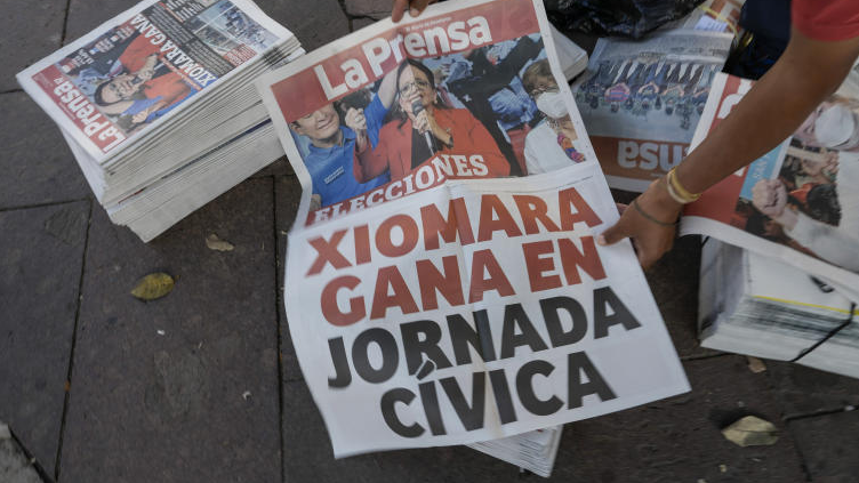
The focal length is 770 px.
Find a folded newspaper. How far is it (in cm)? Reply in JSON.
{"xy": [458, 236], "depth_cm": 92.8}
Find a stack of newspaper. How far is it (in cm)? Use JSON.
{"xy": [166, 101], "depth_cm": 95.4}
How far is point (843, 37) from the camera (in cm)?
61.9
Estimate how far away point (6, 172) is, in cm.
112.3
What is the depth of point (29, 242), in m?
1.07
